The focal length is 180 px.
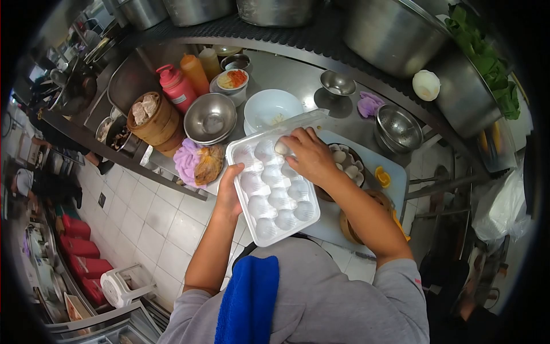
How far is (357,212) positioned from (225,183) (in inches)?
9.85

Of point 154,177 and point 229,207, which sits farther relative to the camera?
point 154,177

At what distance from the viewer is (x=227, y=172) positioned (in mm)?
319

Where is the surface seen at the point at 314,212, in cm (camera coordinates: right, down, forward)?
(10.7, 9.0, 40.1)

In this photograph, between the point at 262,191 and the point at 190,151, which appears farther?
the point at 190,151

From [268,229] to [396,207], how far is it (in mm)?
450

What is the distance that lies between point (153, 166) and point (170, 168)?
1.480ft

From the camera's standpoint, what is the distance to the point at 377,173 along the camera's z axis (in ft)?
1.698

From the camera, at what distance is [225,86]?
53.9 centimetres

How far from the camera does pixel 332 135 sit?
58.0 centimetres

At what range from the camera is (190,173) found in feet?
1.740

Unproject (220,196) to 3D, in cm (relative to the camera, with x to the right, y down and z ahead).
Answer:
(-9.4, 4.3, 32.9)

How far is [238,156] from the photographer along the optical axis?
379 mm

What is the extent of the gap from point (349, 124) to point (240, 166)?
0.496 metres

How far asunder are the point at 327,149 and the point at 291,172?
11.0 centimetres

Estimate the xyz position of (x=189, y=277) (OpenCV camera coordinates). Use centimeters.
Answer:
(-17.2, 22.4, 30.6)

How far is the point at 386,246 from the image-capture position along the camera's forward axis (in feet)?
0.855

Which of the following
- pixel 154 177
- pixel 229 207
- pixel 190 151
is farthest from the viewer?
pixel 154 177

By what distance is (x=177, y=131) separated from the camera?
0.495 metres

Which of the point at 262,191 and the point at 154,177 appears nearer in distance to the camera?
the point at 262,191

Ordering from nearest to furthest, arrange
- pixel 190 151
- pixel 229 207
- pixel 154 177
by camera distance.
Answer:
pixel 229 207 → pixel 190 151 → pixel 154 177

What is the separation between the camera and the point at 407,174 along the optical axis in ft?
1.776

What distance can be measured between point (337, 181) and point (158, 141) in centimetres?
50.5
